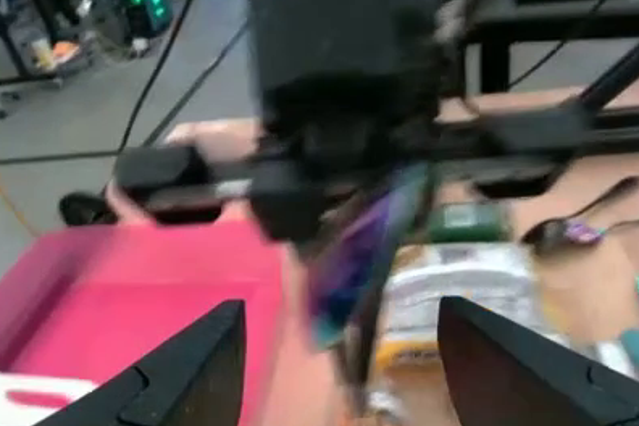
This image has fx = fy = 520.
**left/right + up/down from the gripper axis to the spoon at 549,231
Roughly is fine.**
It's 22 cm to the right and 11 cm down in the gripper's frame.

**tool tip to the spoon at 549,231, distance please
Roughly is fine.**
That's about 42 cm.

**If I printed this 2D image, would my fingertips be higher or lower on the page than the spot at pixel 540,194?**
In the 2D image, the fingertips appear lower than the spot at pixel 540,194.

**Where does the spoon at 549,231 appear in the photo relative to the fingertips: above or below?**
In the photo, the spoon at 549,231 is above the fingertips.

